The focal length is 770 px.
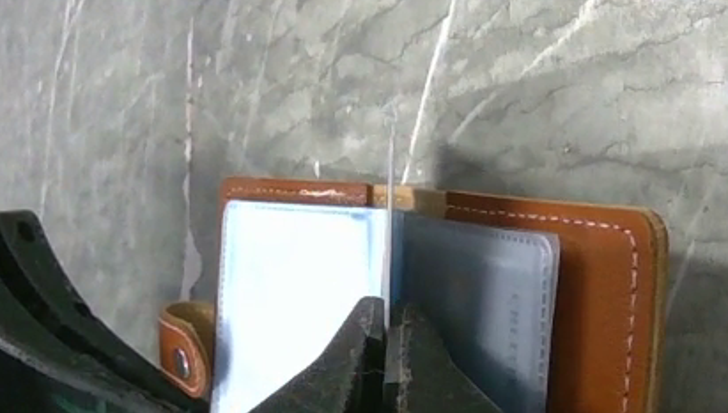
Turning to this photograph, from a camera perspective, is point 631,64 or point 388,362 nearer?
point 388,362

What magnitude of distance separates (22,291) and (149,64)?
112 millimetres

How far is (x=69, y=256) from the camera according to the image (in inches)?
15.46

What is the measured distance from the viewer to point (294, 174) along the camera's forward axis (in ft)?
0.740

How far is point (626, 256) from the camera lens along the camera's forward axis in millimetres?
120

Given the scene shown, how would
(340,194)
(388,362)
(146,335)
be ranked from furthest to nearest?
(146,335) > (340,194) > (388,362)

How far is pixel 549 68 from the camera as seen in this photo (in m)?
0.150

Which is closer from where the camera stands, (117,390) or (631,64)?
(631,64)

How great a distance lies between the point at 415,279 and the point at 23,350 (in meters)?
0.119

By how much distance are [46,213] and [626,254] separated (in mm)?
368

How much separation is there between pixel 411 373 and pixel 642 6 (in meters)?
0.079

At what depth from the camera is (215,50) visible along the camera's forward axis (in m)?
0.268

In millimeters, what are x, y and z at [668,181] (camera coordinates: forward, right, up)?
(129, 53, 4)

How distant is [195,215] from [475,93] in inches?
5.60

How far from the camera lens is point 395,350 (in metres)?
0.116

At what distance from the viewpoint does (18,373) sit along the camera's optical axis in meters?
0.225

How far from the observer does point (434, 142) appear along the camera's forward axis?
0.177 metres

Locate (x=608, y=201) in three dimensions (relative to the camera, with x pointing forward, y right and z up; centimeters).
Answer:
(13.9, 4.5, 0.1)

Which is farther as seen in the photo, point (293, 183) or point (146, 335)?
point (146, 335)

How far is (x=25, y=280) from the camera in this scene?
0.241 m

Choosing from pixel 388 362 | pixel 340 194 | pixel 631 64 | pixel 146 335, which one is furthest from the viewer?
pixel 146 335

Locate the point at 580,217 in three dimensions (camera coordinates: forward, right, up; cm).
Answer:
(12.8, 3.7, -0.2)

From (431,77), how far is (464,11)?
17 millimetres
